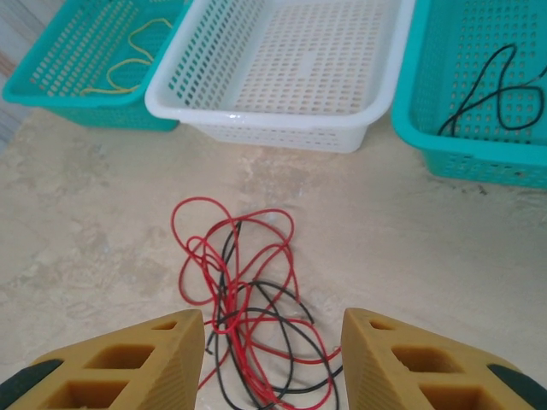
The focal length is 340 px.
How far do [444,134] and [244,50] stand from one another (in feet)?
0.998

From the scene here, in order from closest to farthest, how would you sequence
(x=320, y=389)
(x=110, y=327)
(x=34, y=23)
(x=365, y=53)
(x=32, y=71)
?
(x=320, y=389)
(x=110, y=327)
(x=365, y=53)
(x=32, y=71)
(x=34, y=23)

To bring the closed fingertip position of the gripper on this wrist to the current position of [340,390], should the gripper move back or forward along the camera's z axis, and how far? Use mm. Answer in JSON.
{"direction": "forward", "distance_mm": 197}

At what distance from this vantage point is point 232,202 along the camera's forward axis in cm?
40.7

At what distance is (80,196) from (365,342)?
0.513 meters

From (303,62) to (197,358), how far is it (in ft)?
1.471

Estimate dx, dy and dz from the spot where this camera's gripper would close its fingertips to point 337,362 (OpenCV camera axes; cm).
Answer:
(5.8, 10.9, 20.7)

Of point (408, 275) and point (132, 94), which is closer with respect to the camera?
point (408, 275)

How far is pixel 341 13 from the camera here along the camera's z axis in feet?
1.594

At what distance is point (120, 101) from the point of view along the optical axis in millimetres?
385

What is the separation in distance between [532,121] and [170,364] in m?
0.407

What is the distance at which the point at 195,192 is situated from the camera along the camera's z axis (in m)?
0.430

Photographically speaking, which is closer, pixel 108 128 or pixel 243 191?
pixel 243 191

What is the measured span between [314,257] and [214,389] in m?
0.159

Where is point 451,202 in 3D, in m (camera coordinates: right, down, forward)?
(0.179, -0.001, 0.332)

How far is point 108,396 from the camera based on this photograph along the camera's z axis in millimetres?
61

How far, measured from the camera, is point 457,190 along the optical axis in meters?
0.335

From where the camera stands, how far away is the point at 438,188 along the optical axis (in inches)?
13.45

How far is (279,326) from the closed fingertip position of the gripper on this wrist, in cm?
25.0

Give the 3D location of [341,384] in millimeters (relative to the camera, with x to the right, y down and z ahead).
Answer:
(61, 159, 292)

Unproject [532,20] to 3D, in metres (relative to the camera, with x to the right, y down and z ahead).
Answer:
(0.304, -0.214, 0.391)

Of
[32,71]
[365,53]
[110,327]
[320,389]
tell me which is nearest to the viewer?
[320,389]

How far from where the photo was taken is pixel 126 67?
23.08 inches

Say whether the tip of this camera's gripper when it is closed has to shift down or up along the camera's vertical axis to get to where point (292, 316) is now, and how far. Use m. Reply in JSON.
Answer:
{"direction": "down", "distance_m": 0.077}

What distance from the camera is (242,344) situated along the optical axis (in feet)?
1.077

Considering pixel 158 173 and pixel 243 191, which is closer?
pixel 243 191

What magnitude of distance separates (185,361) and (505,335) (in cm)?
29.8
